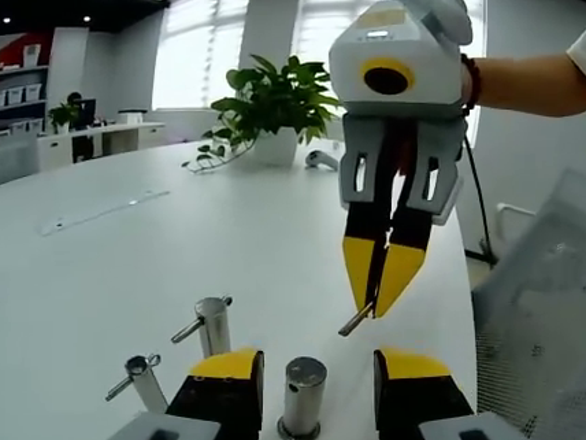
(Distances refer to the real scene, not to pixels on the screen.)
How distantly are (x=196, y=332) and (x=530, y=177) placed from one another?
2.548 m

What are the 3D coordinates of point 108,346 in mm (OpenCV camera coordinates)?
(-154, 102, 186)

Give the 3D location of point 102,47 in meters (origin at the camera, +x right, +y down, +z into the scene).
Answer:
(-3.573, -3.141, 3.729)

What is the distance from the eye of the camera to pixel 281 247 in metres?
0.387

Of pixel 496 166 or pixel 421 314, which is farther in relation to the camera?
pixel 496 166

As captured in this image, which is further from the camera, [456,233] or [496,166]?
[496,166]

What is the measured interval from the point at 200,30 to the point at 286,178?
3428 mm

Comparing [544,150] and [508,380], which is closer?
[508,380]

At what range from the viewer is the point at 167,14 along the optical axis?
3206mm

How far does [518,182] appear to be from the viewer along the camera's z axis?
181.7cm

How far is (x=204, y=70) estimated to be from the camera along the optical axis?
3099 mm

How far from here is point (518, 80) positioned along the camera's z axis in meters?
0.193

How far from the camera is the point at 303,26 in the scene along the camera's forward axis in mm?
2368

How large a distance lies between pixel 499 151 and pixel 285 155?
1964 mm

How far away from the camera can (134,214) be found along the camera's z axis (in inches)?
17.54

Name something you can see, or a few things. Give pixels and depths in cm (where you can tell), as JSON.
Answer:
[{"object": "bare metal pin", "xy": [303, 394], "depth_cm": 11.7}, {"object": "desk", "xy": [63, 289]}]

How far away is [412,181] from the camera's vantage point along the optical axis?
0.159m

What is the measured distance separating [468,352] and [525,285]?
0.318ft
